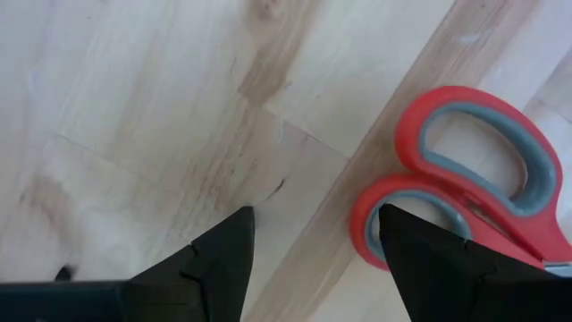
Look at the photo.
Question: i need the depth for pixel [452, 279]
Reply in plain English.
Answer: The camera sees pixel [452, 279] at a depth of 66 millimeters.

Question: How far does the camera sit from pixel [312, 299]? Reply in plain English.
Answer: The depth of pixel [312, 299] is 127 millimeters.

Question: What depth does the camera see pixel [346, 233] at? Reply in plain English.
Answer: The depth of pixel [346, 233] is 119 millimeters.

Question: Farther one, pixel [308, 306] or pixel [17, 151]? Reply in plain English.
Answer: Between pixel [17, 151] and pixel [308, 306], the one that lies farther from the camera is pixel [308, 306].

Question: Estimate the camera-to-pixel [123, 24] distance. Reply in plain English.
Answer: Pixel [123, 24] has a depth from the camera of 91 millimeters.

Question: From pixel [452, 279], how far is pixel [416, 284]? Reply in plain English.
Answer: The distance from pixel [452, 279] to pixel [416, 284] is 18 millimeters.

